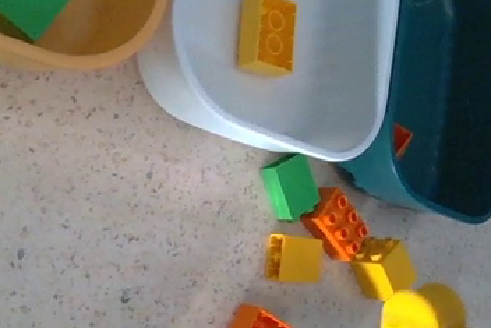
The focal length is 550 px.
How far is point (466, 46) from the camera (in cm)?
50.2
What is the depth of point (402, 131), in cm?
42.9
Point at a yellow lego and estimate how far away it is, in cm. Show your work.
Pixel: (267, 30)
Edges: (239, 31), (295, 34)
Apparent size = sqrt((295 - 239)^2 + (34 - 31)^2) = 56 px
True size ≈ 3.7 cm
Distance = focal length * true size / apparent size = 550 * 3.7 / 56 = 36.3 cm
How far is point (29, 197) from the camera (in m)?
0.279
